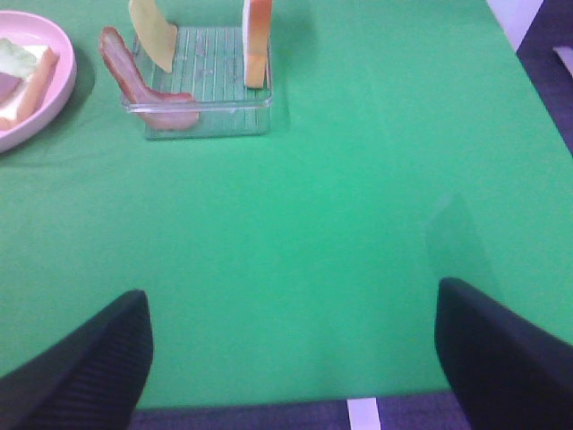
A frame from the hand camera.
How would the gripper need to translate, in its own coordinates, for its tips to touch the food tray seen at (x=201, y=107)? Report lengths in centimetres. Roughly is fine.
Your fingertips get to the food tray seen at (x=201, y=107) if you move the hand 7 cm left, 1 cm up and 30 cm forward.
